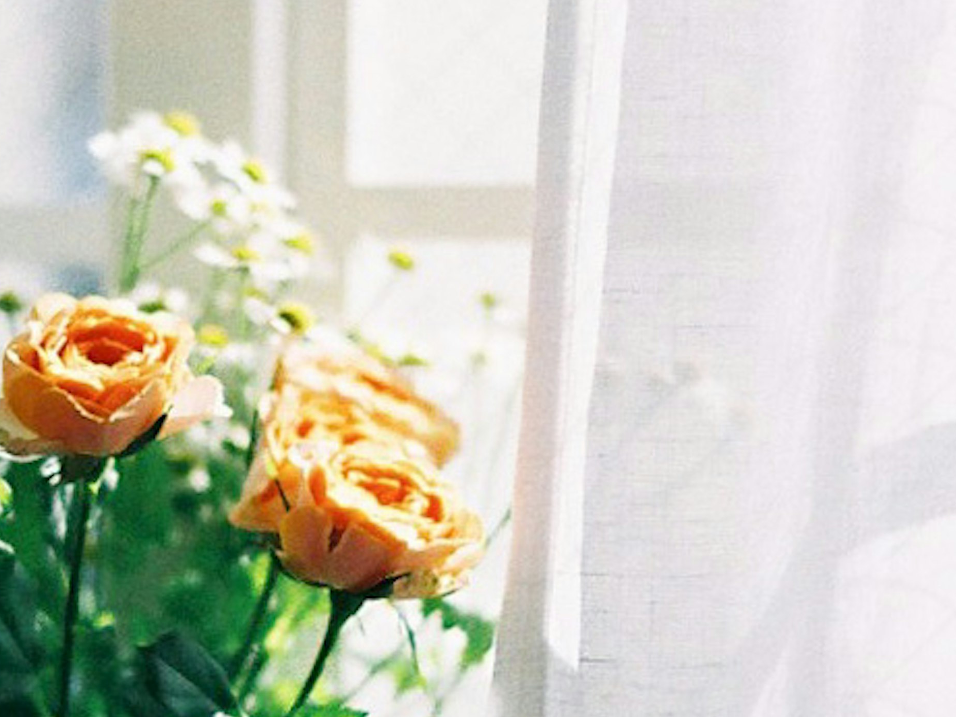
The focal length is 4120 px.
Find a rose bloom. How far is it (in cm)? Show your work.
Position in the image: (362, 515)
Edge pixels: (250, 478), (480, 557)
Size in the image = √((480 − 250)² + (557 − 478)²) = 243 px
Physical size ≈ 6.0 cm
Depth = focal length × physical size ÷ size in the image = 4120 × 6.0 ÷ 243 = 101.7 cm
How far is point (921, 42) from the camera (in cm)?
105.0
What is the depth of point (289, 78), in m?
1.264
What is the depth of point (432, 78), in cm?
126.5
